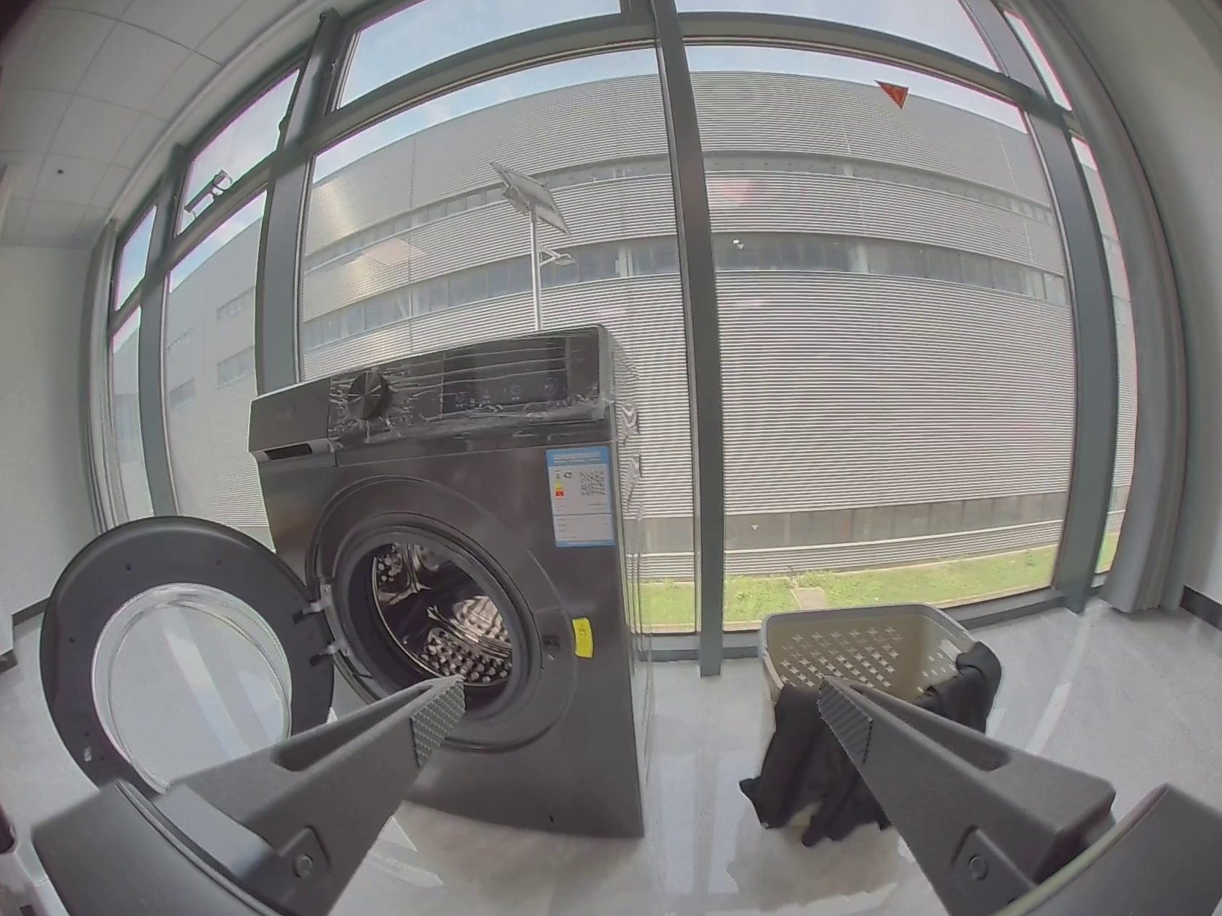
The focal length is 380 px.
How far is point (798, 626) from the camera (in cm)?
67.8
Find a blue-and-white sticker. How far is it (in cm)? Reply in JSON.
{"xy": [579, 473], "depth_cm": 39.6}
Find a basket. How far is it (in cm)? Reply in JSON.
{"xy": [896, 648], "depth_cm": 65.0}
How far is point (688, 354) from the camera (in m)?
0.890
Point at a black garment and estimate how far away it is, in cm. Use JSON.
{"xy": [808, 769], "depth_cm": 41.1}
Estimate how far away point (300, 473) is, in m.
0.434
